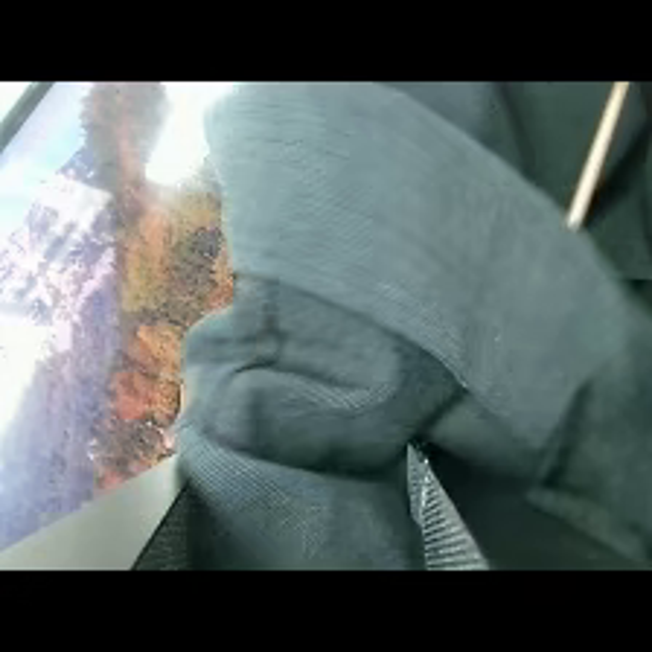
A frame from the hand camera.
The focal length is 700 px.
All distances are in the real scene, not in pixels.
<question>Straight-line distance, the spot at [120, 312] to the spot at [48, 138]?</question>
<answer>11.4 inches</answer>
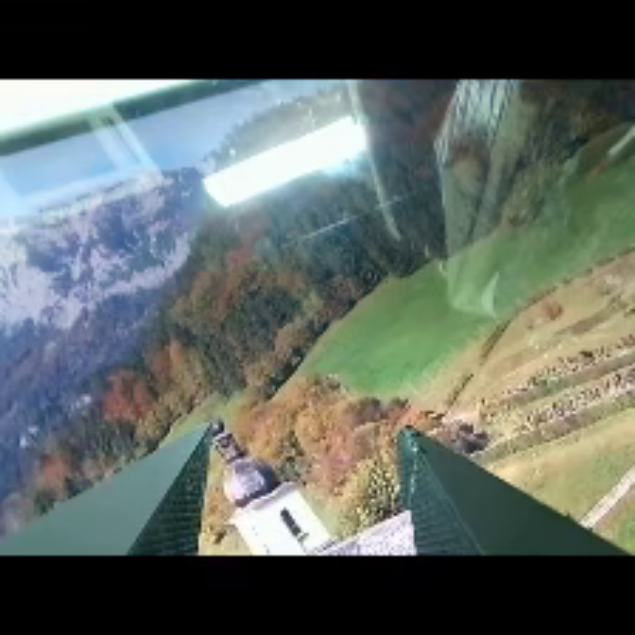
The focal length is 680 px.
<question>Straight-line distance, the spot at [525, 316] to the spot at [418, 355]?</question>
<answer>4.8 inches</answer>
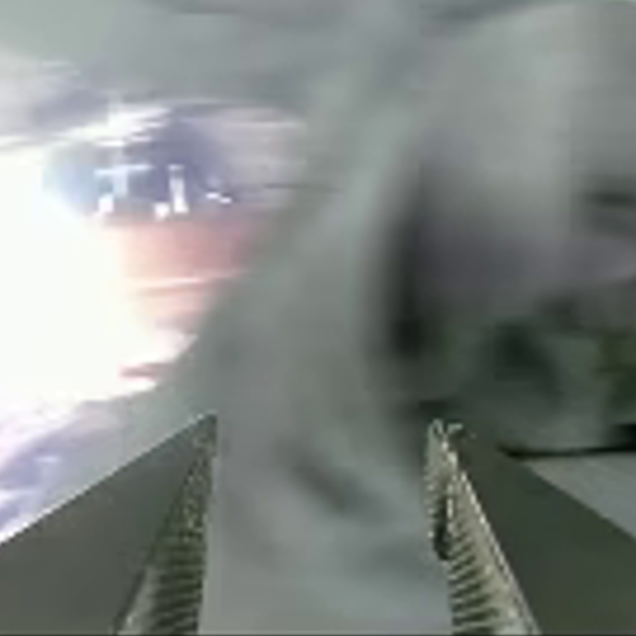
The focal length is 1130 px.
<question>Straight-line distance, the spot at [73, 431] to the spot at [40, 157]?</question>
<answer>3.4 inches</answer>
